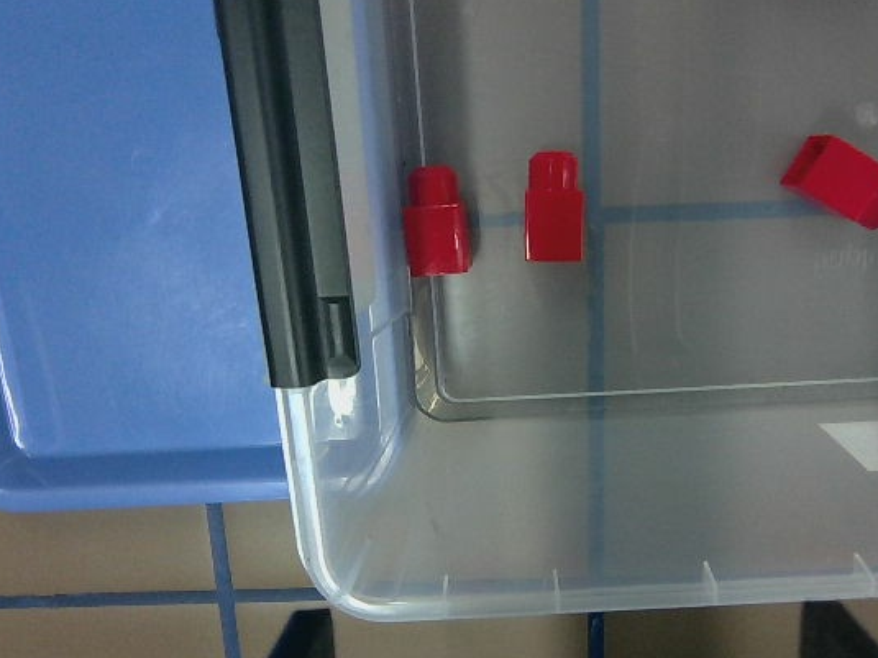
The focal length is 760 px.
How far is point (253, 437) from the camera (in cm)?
46.9
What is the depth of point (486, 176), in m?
0.426
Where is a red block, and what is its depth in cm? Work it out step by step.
Location: (832, 173)
Edges: (831, 211), (862, 153)
Size in pixels = √((862 − 831)² + (211 − 153)²) = 66 px
True size ≈ 3.2 cm
Depth = focal length × true size / size in pixels = 760 × 3.2 / 66 = 36.8 cm
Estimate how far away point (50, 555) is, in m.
0.488
